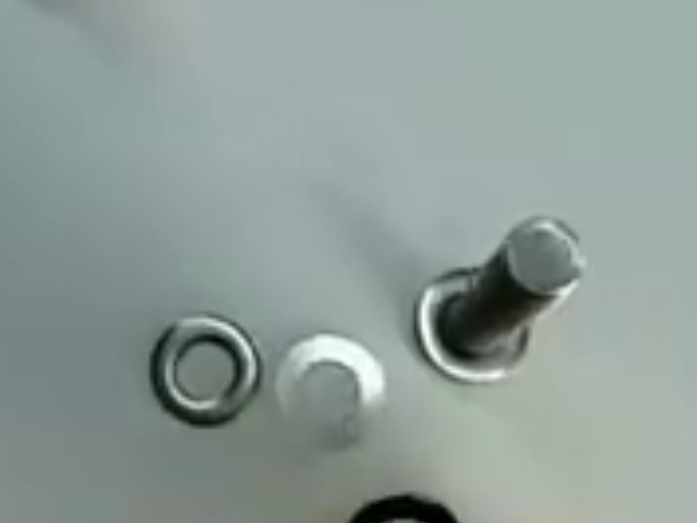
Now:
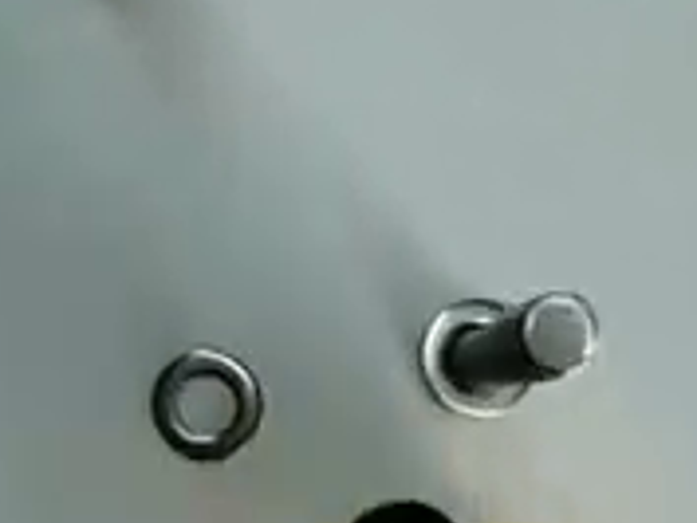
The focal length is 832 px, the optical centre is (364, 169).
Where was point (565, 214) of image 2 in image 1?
[523, 138]
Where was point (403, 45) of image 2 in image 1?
[341, 5]
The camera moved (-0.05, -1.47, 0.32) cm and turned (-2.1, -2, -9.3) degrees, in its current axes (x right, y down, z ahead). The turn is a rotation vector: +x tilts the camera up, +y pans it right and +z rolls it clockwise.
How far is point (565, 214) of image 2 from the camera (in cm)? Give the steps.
Same point in image 1: (523, 138)
Lens distortion: small
With the camera's turn undone = (523, 138) rotated by (2.1, 2, 9.3) degrees = (559, 136)
Shift in y = 136 - 214 = -78 px
Pixels from centre = 136 - 169 = -33 px
Depth = (focal length × move down - pixels from centre × move ahead) / shift = (832 × (-1.47) - (-33) × 0.32) / (-78) = (-1223.04 - (-10.56)) / (-78) = -1212.48 / (-78) = 15.5 cm
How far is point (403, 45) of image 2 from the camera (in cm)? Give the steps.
Same point in image 1: (341, 5)
Lens distortion: small
With the camera's turn undone = (341, 5) rotated by (2.1, 2, 9.3) degrees = (399, -26)
Shift in y = -26 - 45 = -71 px
Pixels from centre = -26 - 169 = -195 px
Depth = (focal length × move down - pixels from centre × move ahead) / shift = (832 × (-1.47) - (-195) × 0.32) / (-71) = (-1223.04 - (-62.4)) / (-71) = -1160.64 / (-71) = 16.3 cm
